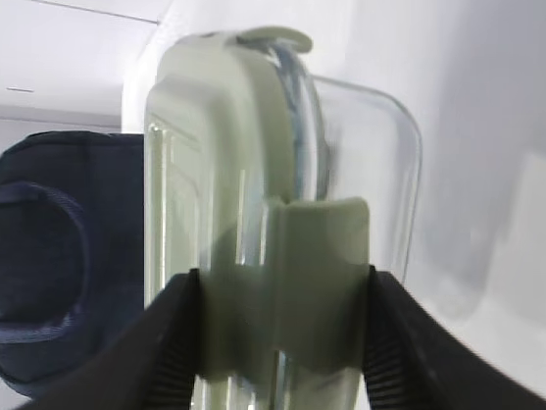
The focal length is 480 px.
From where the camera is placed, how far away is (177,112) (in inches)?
5.04

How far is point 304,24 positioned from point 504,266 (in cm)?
20.5

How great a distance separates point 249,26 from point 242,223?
33.0cm

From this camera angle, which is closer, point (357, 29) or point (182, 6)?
point (357, 29)

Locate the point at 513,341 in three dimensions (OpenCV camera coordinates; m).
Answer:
(0.088, 0.050, 0.175)

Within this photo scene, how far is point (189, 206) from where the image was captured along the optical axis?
0.133 m

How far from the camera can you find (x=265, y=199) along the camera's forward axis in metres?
0.095

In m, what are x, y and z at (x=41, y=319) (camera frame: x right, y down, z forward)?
(-0.172, 0.085, 0.367)

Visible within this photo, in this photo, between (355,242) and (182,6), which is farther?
(182,6)

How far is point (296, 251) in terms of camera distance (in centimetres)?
9.6

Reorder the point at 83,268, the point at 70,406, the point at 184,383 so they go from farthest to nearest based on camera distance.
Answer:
the point at 83,268, the point at 184,383, the point at 70,406

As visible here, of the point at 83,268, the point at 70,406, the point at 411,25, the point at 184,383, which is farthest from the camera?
the point at 83,268

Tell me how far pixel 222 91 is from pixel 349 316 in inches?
2.26

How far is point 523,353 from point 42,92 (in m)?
0.991

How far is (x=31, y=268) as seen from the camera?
384 millimetres

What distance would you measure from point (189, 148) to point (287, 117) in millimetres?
35

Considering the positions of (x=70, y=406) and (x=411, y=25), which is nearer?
(x=70, y=406)

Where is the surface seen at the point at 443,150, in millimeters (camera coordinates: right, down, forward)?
(73, -23, 206)

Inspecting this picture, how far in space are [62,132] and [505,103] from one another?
40.3cm

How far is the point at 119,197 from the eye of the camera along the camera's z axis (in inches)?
17.04

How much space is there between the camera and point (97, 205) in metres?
0.414

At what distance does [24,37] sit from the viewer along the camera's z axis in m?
0.723

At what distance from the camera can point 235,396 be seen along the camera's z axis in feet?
0.359
